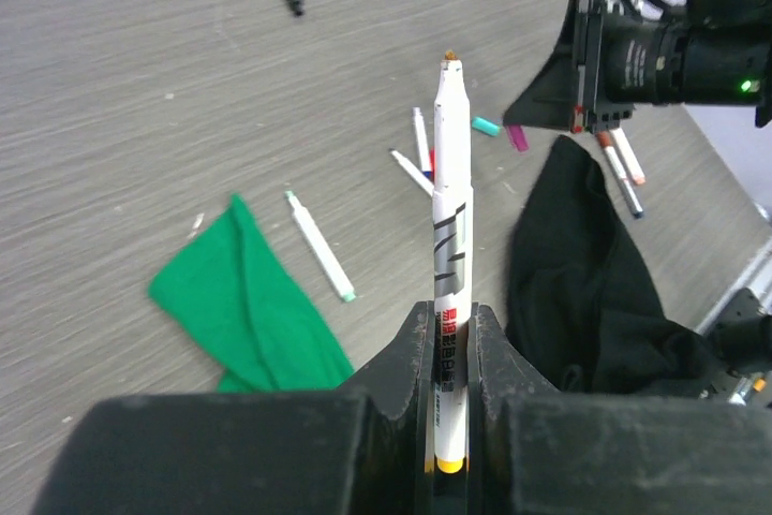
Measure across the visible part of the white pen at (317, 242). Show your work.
True size ≈ 11.3 cm
Edges: (287, 191), (351, 300)
Size in the image = √((351 - 287)² + (300 - 191)²) = 126 px
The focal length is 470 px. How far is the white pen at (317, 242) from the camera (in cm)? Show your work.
Distance = focal length × true size / size in the image = 470 × 11.3 / 126 = 42.2 cm
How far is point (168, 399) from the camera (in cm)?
3.4
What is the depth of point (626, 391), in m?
0.43
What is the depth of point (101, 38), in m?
0.39
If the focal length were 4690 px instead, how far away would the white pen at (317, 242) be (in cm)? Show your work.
Distance = focal length × true size / size in the image = 4690 × 11.3 / 126 = 420.6 cm
